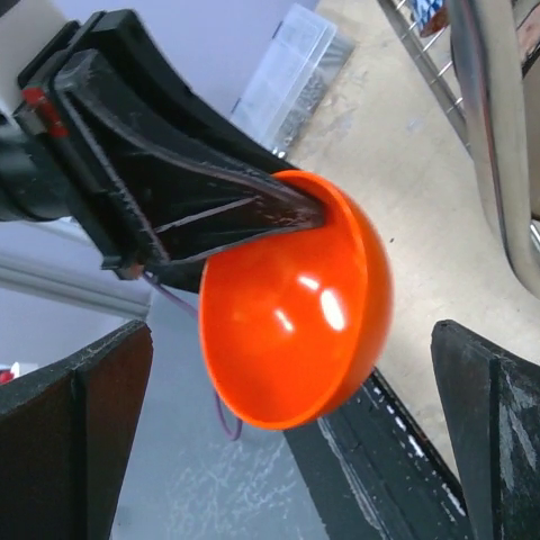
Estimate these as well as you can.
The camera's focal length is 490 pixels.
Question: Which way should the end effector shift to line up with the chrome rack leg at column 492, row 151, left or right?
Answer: Right

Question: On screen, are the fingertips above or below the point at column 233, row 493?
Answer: Above

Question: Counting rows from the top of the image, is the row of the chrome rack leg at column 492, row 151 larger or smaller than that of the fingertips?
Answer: Smaller

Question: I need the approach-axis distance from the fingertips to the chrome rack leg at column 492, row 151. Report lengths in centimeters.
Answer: Roughly 2.2 cm

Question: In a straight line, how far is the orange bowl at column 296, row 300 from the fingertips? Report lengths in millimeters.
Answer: Roughly 96 mm

